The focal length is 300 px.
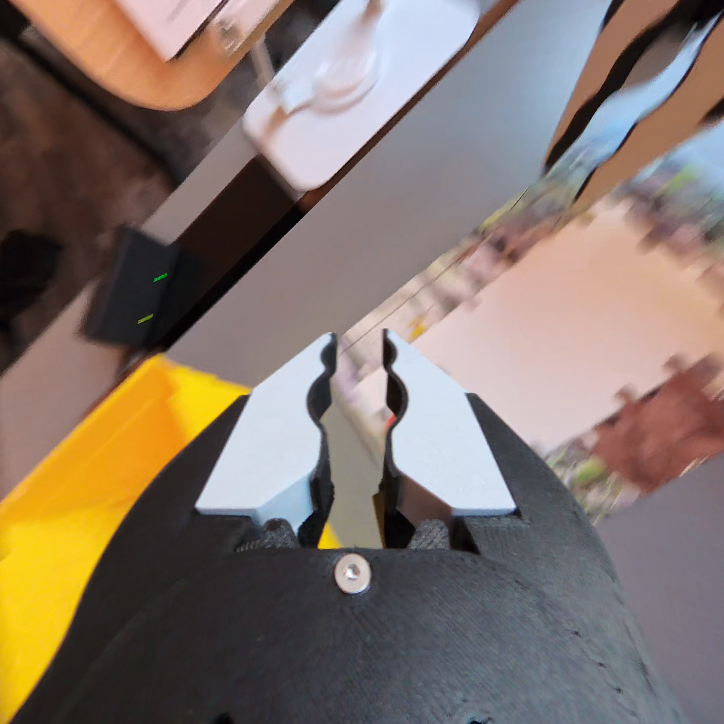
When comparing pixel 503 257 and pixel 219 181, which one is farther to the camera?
pixel 219 181

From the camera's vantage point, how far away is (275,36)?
143.4 centimetres

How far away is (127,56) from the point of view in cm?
18.2

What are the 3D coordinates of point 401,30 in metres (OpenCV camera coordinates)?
(0.040, -0.337, 0.308)

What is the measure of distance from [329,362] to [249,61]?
2.034 metres

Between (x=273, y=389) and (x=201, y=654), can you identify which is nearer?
(x=201, y=654)

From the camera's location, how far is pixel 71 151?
6.090 ft

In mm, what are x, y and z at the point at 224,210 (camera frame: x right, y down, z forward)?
(-159, -176, 352)

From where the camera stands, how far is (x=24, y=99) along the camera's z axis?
2.176 m

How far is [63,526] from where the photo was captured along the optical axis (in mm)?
271

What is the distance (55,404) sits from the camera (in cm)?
39.1

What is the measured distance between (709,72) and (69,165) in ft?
9.053

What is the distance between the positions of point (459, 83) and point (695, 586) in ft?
1.355

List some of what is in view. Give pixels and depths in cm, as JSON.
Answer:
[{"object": "grey worktop", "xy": [352, 235], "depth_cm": 29.1}, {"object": "jigsaw puzzle", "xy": [568, 321], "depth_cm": 21.9}, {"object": "yellow bin", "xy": [78, 470], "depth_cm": 24.3}]

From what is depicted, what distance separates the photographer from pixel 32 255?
1.631m

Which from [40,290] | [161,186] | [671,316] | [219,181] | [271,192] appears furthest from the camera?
[40,290]

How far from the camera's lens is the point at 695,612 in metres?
0.173

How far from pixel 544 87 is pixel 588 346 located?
0.729 ft
